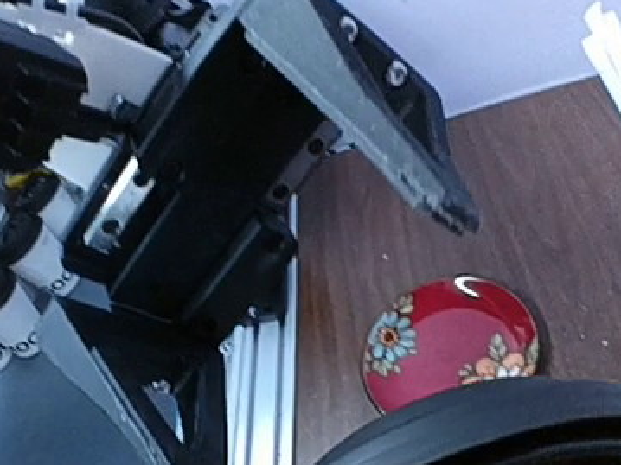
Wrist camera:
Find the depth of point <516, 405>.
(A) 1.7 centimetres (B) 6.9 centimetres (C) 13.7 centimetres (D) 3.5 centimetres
(B) 6.9 centimetres
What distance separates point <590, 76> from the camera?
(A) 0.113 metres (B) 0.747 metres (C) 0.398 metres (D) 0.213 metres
(B) 0.747 metres
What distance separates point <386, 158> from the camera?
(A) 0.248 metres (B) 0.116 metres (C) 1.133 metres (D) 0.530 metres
(B) 0.116 metres
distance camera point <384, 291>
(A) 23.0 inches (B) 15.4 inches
(A) 23.0 inches
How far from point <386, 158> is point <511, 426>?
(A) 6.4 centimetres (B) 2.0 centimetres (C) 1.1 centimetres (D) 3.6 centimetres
(A) 6.4 centimetres
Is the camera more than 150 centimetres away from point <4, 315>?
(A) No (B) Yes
(A) No
